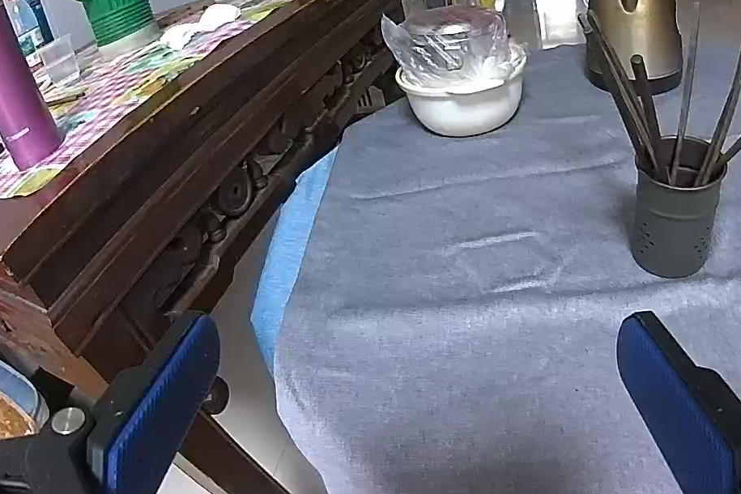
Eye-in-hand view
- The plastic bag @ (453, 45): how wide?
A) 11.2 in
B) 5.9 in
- B
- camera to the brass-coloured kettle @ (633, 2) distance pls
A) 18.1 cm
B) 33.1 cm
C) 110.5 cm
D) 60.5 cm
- D
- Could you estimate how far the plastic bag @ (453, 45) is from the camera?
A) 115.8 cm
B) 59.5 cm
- B
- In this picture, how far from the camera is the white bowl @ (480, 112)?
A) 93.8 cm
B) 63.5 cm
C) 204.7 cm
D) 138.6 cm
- B
